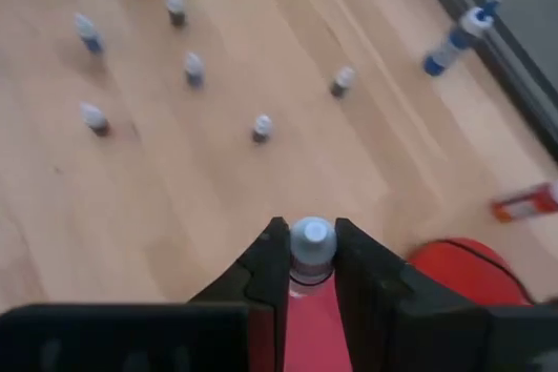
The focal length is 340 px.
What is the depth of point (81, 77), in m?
0.393
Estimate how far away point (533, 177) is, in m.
0.451
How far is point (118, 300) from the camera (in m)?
0.334
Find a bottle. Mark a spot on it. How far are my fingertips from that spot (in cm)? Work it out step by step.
Where the fingertips would meet: at (314, 240), depth ≈ 10.9 cm
Bottle: at (556, 197), depth ≈ 34.7 cm
Forward = object depth - fingertip depth = 34.7 - 10.9 = 23.8 cm
Right of the fingertips ≈ 27.3 cm
Down from the fingertips ≈ -0.4 cm
Distance = √(forward² + right² + down²) = √(23.8² + 27.3² + (-0.4)²) = 36.2 cm
